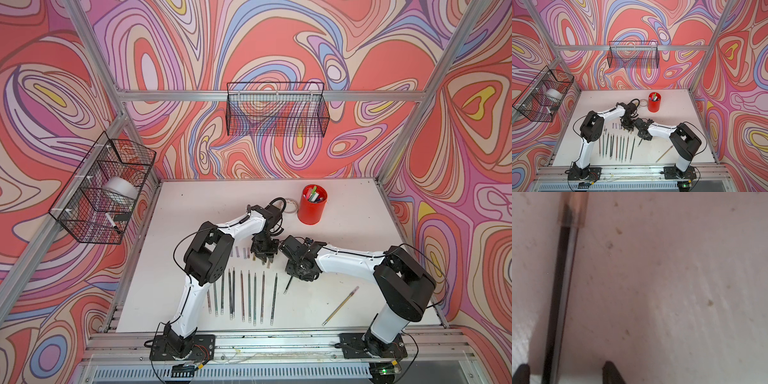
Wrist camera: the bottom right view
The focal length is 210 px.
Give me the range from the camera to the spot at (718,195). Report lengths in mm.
approximately 88 millimetres
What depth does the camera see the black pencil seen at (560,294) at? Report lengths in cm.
approximately 8.7 centimetres
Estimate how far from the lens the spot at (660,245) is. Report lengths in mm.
approximately 90 millimetres
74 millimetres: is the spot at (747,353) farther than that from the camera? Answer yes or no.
yes
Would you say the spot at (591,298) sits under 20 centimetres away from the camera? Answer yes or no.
yes
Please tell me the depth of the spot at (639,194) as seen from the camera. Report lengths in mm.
approximately 81 millimetres
